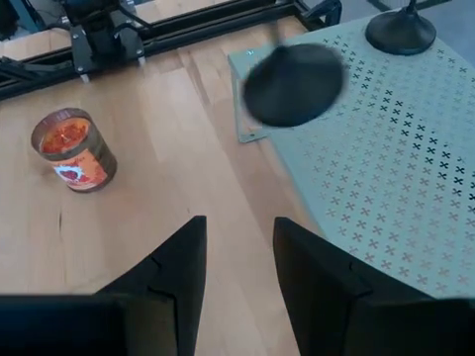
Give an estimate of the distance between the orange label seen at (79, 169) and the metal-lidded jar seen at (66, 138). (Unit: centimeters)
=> 4
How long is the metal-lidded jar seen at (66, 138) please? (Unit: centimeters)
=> 11
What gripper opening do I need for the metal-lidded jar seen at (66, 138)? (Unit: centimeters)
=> 7
